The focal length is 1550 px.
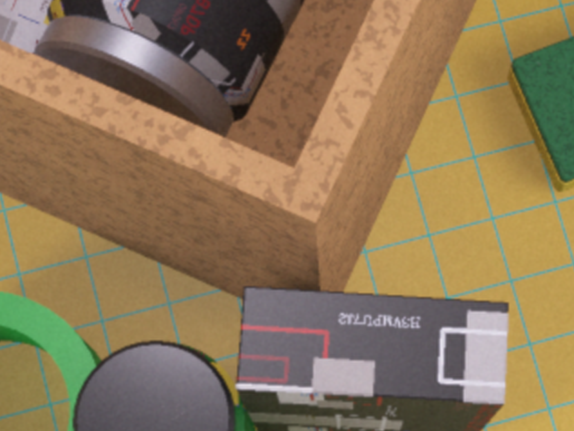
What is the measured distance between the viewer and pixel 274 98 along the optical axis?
735 millimetres

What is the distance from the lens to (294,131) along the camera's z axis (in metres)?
0.731

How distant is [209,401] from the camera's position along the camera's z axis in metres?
0.561

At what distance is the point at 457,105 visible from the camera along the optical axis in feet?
2.410

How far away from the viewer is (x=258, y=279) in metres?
0.647

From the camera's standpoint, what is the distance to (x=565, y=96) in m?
0.709

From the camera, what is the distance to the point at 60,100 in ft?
1.672
